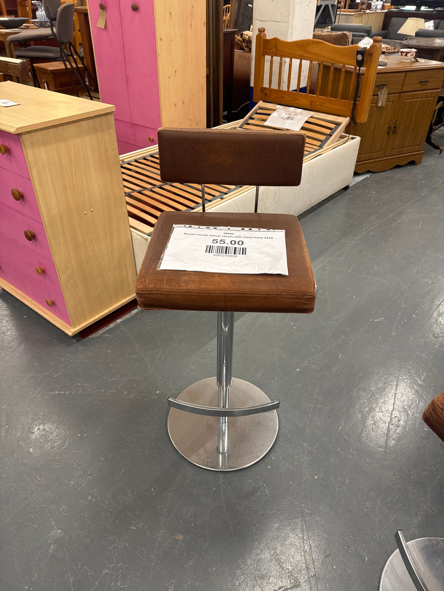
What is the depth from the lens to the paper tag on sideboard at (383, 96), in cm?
337.9
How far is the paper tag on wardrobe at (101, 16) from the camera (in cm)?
305.3
